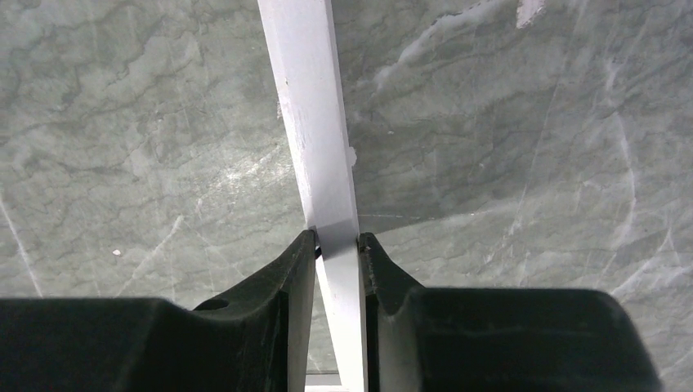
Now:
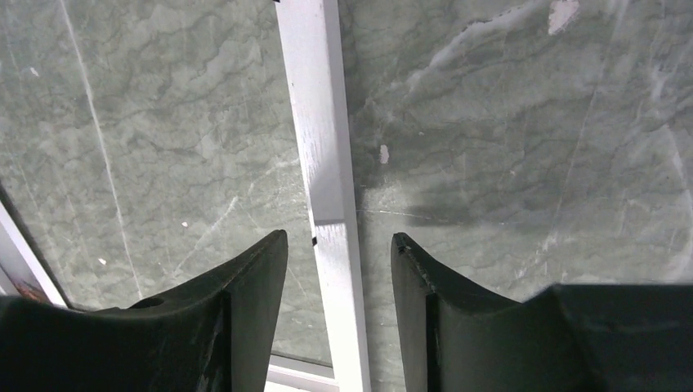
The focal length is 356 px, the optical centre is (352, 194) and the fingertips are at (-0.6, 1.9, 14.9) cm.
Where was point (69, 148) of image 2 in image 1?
out of view
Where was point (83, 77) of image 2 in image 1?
out of view
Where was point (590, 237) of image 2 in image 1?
[550, 218]
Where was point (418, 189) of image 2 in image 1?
[388, 189]
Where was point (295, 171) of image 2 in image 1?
[252, 182]
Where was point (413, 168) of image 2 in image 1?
[383, 168]
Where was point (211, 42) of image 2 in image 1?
[132, 38]
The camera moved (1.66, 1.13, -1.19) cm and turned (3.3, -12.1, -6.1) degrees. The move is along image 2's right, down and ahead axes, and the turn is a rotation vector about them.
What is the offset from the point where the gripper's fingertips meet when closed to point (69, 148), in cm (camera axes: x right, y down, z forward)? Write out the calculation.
Match in image 1: out of view, so can't triangulate
Estimated depth ≈ 20.4 cm
Right of the camera ≈ -16.5 cm
Down from the camera ≈ -2.7 cm
Offset = (right, down, depth) − fingertips = (-16.5, -2.7, 20.4) − (-0.6, 1.9, 14.9) = (-15.9, -4.6, 5.5) cm
Would closing now pinch that exact spot? no
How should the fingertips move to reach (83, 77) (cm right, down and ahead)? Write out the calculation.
Match in image 1: out of view, so can't triangulate
Estimated depth ≈ 17.5 cm
Right of the camera ≈ -13.4 cm
Down from the camera ≈ -5.8 cm
Offset = (right, down, depth) − fingertips = (-13.4, -5.8, 17.5) − (-0.6, 1.9, 14.9) = (-12.8, -7.7, 2.6) cm
Would closing now pinch that exact spot? no
